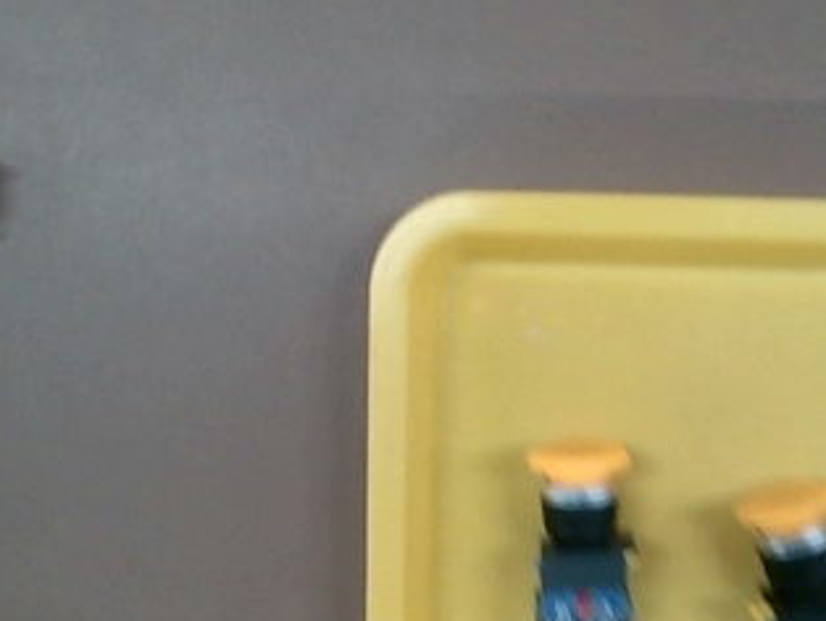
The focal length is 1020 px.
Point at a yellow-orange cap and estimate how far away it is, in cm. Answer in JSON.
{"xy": [587, 461], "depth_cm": 37.9}
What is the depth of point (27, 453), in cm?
41.7
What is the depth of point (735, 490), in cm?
40.5
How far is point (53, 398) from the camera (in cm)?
41.2
